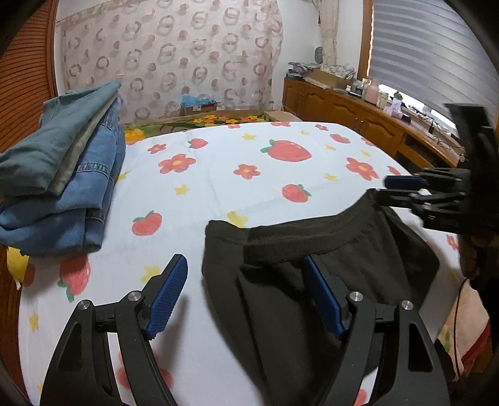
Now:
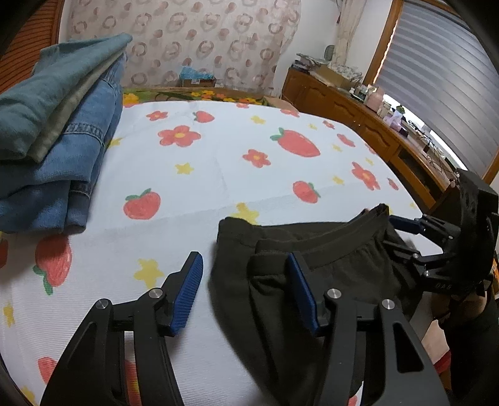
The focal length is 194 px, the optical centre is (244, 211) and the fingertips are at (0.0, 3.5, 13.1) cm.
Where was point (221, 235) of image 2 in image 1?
[207, 237]
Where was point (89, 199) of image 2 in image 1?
[103, 223]
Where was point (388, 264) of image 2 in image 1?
[393, 248]
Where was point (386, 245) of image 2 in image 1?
[388, 224]
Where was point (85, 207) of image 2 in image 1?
[100, 230]
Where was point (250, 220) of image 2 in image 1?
[239, 224]
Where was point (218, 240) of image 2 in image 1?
[205, 242]
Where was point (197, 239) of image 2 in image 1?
[193, 245]
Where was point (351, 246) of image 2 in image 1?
[348, 237]
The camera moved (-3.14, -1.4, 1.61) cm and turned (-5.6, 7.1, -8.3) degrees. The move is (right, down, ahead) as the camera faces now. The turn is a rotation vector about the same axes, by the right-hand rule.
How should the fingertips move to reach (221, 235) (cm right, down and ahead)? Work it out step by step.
Same point in image 1: (207, 237)
Lens distortion: small
Corrected for the turn = (207, 237) rotated by (5.6, -7.1, 8.3) degrees = (180, 211)
Parallax in x = 180 - 221 = -41 px
Pixels from centre = 180 - 244 = -64 px
Depth = (focal length * move right - pixels from centre * move ahead) / parallax = (194 * (-3.14) - (-64) * 1.61) / (-41) = (-609.16 - (-103.04)) / (-41) = -506.12 / (-41) = 12.3 cm
Right of the camera = (x - centre x) * depth / focal length = (221 - 244) * 12.3 / 194 = -1.5 cm
Down from the camera = (y - centre y) * depth / focal length = (235 - 211) * 12.3 / 194 = 1.5 cm
From the fingertips = (right, down, depth) - fingertips = (-1.5, 1.5, 12.3) - (0.0, 3.5, 13.1) = (-1.5, -2.0, -0.8) cm
Between the fingers? no
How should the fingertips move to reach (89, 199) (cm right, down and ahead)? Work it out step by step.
Same point in image 1: (103, 223)
Lens distortion: large, but it has little effect on this depth
Corrected for the turn = (103, 223) rotated by (5.6, -7.1, 8.3) degrees = (63, 180)
Parallax in x = 63 - 89 = -26 px
Pixels from centre = 63 - 244 = -181 px
Depth = (focal length * move right - pixels from centre * move ahead) / parallax = (194 * (-3.14) - (-181) * 1.61) / (-26) = (-609.16 - (-291.41)) / (-26) = -317.75 / (-26) = 12.2 cm
Right of the camera ≈ -12.8 cm
Down from the camera ≈ -1.0 cm
From the fingertips = (right, down, depth) - fingertips = (-12.8, -1.0, 12.2) - (0.0, 3.5, 13.1) = (-12.8, -4.5, -0.9) cm
Between the fingers? no
